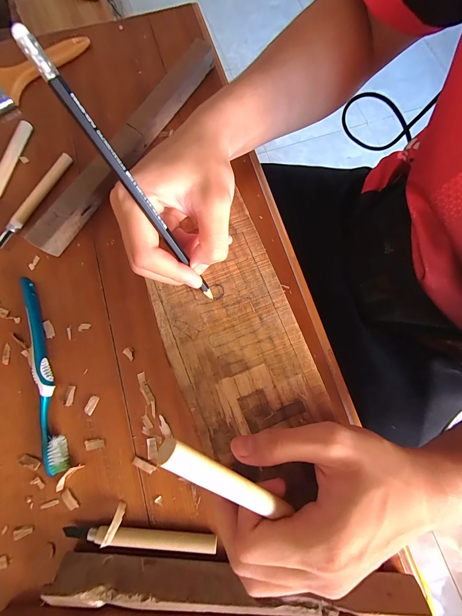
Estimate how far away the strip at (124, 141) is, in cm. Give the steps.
Edges: (212, 49), (37, 248)
Physical size across the view ≈ 30.4 cm
Apparent size = √((212 - 37)² + (248 - 49)²) = 265 px
Focal length ≈ 260 px
Distance = focal length · physical size / apparent size = 260 · 30.4 / 265 = 29.8 cm
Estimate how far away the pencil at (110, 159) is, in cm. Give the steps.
Edges: (14, 24), (183, 263)
Physical size across the view ≈ 19.3 cm
Apparent size = √((183 - 14)² + (263 - 24)²) = 293 px
Distance = focal length · physical size / apparent size = 260 · 19.3 / 293 = 17.1 cm
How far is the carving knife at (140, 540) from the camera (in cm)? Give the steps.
Edges: (64, 533), (217, 545)
Physical size across the view ≈ 12.8 cm
Apparent size = √((217 - 64)² + (545 - 533)²) = 153 px
Distance = focal length · physical size / apparent size = 260 · 12.8 / 153 = 21.8 cm
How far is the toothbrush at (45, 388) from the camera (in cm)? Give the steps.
Edges: (30, 279), (58, 474)
Physical size across the view ≈ 18.8 cm
Apparent size = √((58 - 30)² + (474 - 279)²) = 197 px
Distance = focal length · physical size / apparent size = 260 · 18.8 / 197 = 24.8 cm
